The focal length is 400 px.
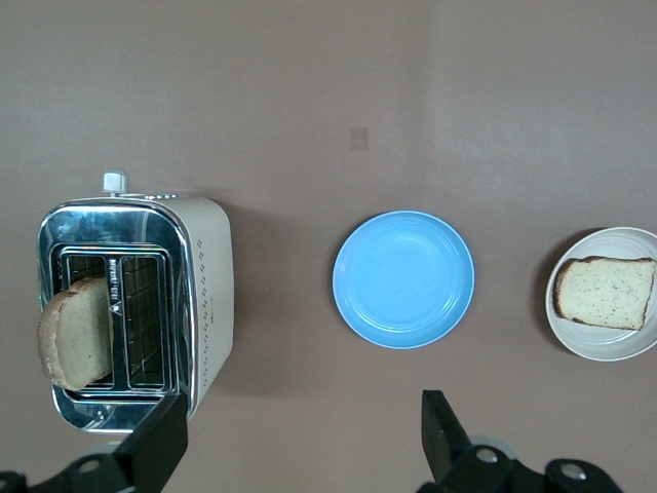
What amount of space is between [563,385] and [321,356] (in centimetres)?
37.4

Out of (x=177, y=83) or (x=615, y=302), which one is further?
(x=615, y=302)

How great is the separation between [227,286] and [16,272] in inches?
12.71

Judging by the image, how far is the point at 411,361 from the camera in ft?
1.963

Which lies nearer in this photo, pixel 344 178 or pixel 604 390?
pixel 344 178

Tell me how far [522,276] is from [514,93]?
25.7 centimetres

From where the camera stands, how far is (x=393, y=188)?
1.829 feet

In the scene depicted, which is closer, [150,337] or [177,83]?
[150,337]

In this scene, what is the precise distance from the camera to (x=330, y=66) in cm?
53.1

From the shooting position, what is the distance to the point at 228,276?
1.737ft

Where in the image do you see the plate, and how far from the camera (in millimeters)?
[602, 346], 581 millimeters

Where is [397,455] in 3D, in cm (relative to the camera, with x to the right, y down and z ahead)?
(10.4, 32.3, 62.3)

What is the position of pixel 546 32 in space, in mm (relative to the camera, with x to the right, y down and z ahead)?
(287, -292, 526)

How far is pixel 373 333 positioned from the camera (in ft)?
1.890

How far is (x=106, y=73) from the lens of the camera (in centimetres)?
52.9

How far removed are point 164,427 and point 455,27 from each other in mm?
574

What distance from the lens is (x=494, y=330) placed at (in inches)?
23.29

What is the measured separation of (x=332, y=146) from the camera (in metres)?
0.548
